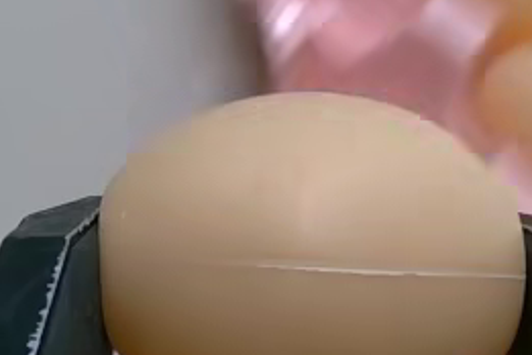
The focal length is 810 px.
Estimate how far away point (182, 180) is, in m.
0.086
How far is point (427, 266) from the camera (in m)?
0.081
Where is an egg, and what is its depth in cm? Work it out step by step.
Location: (312, 256)
Edge pixels: (102, 268), (522, 268)
Size in the image = 522 - 102 = 420 px
Physical size ≈ 4.5 cm
Distance = focal length × physical size / size in the image = 810 × 4.5 / 420 = 8.7 cm
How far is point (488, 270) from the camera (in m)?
0.084
